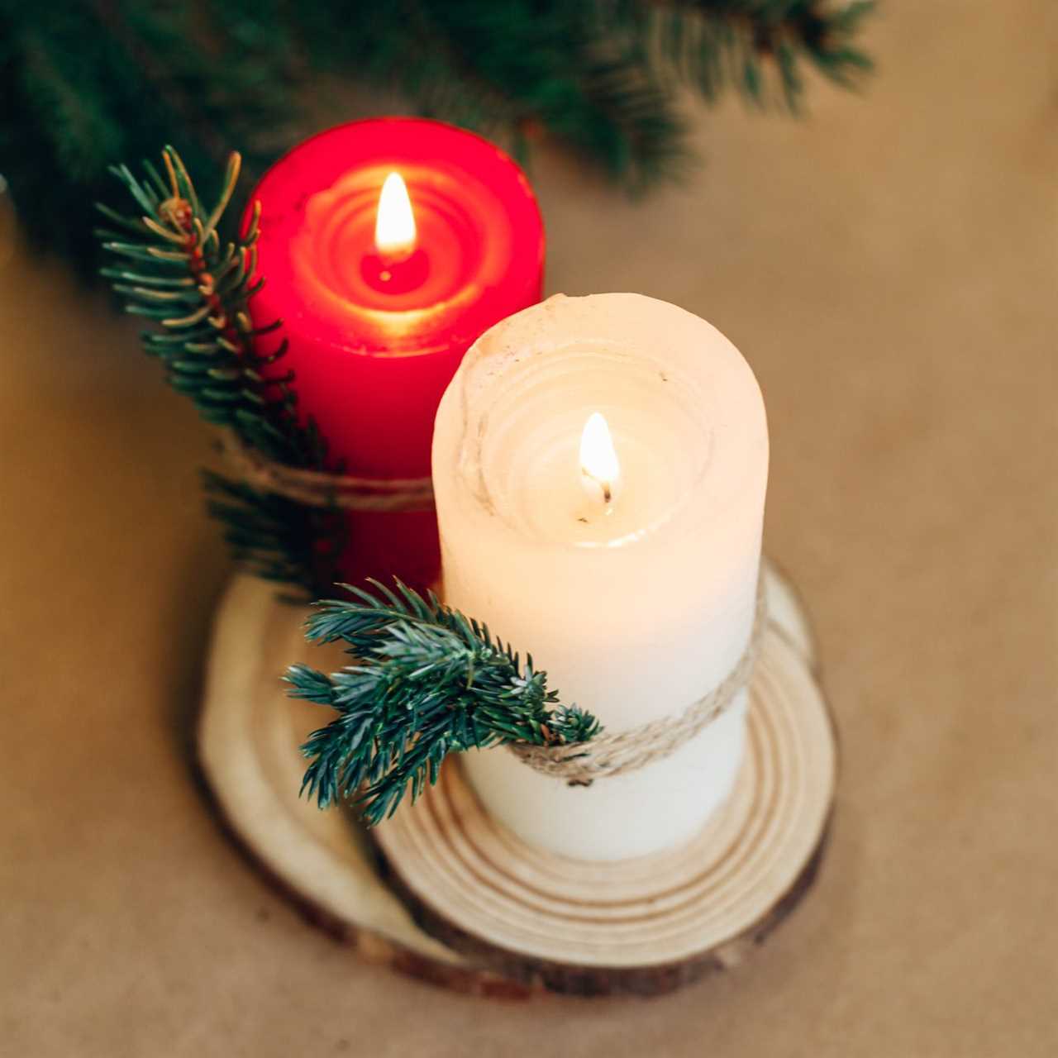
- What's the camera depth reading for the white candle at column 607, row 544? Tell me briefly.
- Maybe 42.6cm.
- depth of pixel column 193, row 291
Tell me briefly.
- Somewhere near 48.2cm.
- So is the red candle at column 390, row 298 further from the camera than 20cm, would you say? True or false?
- true
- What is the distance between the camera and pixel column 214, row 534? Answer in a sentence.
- I'd estimate 62.3cm.
